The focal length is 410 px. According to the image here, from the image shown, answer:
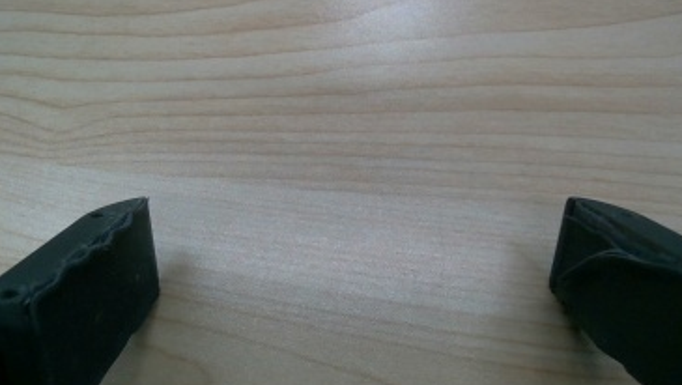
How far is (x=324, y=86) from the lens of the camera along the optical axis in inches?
4.77

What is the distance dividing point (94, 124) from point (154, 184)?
0.029 meters

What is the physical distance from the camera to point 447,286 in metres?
0.097

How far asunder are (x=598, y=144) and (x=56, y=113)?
0.155m

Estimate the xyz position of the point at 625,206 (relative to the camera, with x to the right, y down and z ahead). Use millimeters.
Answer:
(73, 4, 109)

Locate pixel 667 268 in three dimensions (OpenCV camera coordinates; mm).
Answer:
(47, 11, 62)

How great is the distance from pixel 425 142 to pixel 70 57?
0.113 m

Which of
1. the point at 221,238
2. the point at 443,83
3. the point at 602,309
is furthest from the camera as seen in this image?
the point at 443,83

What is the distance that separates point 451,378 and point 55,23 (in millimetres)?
158

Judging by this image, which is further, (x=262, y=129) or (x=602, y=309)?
(x=262, y=129)

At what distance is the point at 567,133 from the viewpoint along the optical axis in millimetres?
118

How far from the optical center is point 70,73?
0.120 metres

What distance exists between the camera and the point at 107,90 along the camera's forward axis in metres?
0.118

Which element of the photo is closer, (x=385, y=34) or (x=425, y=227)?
(x=425, y=227)

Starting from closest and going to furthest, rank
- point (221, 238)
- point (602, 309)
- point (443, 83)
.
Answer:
point (602, 309) < point (221, 238) < point (443, 83)

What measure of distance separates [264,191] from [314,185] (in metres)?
0.013

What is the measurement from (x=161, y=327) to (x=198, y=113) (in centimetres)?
6.0

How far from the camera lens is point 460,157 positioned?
0.369ft

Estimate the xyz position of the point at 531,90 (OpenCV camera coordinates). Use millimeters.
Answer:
(57, -31, 124)

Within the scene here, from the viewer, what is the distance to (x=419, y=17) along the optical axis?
5.36 inches

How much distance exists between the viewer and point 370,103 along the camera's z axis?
0.119m

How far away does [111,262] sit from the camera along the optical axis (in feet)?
0.220

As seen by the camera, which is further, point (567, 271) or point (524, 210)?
point (524, 210)
